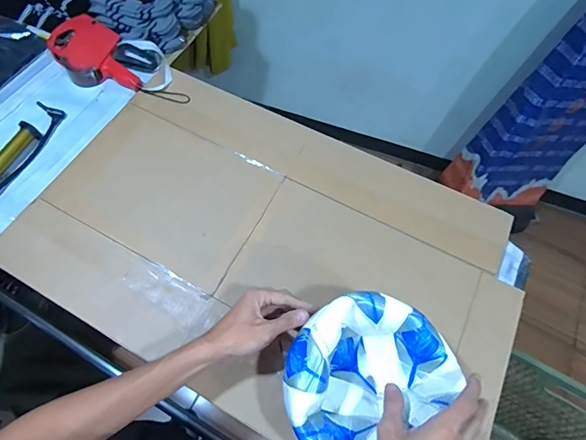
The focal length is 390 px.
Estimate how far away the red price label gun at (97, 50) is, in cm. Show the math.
Edge pixels: (50, 33), (168, 85)
Physical span ≈ 27.1 cm
Apparent span = √((168 − 50)² + (85 − 33)²) = 129 px
Distance from the camera = focal length × physical span / apparent span = 390 × 27.1 / 129 = 81.9 cm
